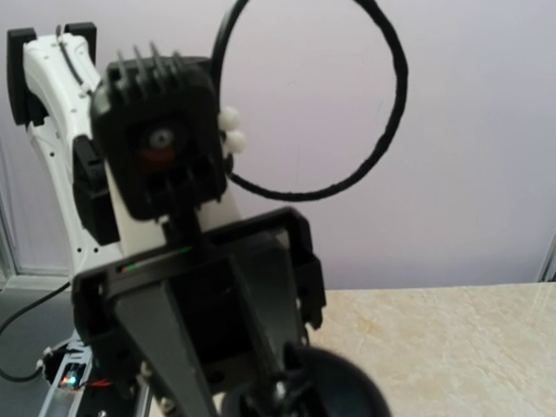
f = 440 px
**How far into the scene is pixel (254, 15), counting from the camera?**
roughly 57.3 centimetres

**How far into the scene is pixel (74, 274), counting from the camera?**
roughly 44.8 centimetres

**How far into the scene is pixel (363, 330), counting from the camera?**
roughly 64.1 centimetres

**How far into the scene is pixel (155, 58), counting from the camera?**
roughly 11.8 centimetres

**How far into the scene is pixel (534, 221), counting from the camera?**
roughly 76.3 centimetres

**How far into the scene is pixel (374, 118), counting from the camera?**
roughly 65.3 centimetres

